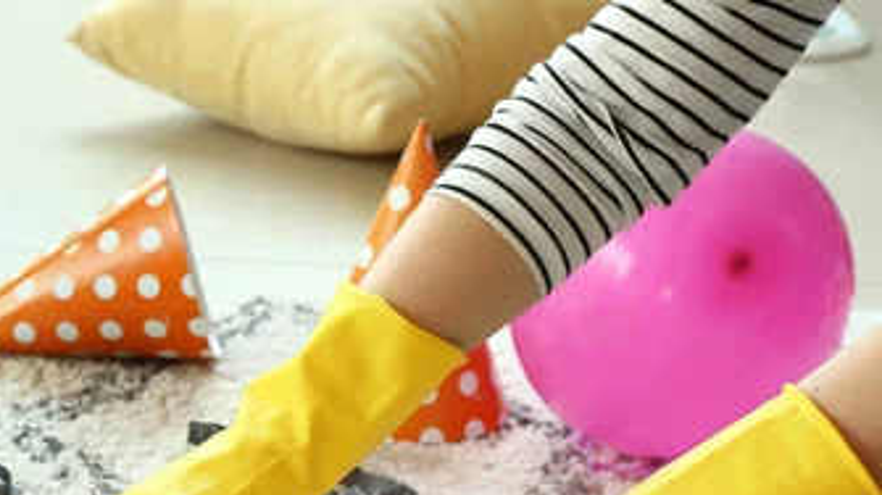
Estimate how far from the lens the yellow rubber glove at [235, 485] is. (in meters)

1.460 m

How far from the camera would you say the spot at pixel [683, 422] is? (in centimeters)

169.4 cm

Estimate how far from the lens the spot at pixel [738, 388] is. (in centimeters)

167.3 cm

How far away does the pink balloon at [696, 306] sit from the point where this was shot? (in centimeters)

166.2 cm

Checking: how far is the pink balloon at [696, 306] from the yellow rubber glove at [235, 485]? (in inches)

13.5 in

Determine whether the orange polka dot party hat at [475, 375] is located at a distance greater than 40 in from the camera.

yes

